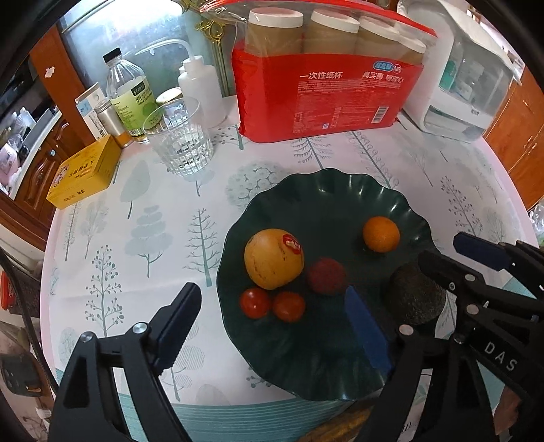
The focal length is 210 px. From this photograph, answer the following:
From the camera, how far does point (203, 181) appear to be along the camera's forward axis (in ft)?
0.87

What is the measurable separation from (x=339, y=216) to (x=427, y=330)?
16.3 centimetres

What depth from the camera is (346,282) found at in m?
0.19

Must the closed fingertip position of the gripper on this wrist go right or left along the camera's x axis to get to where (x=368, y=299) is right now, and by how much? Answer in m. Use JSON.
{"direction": "right", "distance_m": 0.049}

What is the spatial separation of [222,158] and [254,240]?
166 mm

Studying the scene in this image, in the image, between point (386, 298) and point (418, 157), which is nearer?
point (386, 298)

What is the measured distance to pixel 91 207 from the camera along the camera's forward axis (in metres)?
0.27

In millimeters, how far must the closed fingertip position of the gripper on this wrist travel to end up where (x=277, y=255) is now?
35

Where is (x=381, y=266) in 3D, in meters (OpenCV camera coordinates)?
(0.118, 0.038, 0.199)

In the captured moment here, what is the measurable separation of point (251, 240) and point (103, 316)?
0.23m

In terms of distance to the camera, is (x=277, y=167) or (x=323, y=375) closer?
(x=323, y=375)

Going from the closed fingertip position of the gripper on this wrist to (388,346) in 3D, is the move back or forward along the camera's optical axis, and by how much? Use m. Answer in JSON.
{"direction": "back", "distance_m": 0.069}

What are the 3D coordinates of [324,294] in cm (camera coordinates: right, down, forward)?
(5.1, 6.1, 18.6)

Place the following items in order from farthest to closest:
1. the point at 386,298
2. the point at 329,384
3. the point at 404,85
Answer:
the point at 404,85 > the point at 386,298 > the point at 329,384

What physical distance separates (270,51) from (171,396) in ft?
1.21

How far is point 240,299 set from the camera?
17.8cm

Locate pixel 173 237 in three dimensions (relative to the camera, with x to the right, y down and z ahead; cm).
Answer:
(-11.7, 0.9, 23.2)

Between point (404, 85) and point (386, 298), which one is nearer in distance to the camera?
point (386, 298)

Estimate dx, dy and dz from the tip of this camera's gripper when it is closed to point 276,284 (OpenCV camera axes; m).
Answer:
(0.005, 0.010, 0.039)

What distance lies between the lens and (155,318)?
0.08 m

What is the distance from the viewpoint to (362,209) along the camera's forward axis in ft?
0.74

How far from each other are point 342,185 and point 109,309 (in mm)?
327

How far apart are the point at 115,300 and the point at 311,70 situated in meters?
0.36

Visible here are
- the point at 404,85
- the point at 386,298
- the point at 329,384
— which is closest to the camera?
the point at 329,384

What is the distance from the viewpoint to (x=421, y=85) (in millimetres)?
231

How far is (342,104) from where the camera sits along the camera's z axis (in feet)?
0.77

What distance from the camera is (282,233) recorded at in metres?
0.17
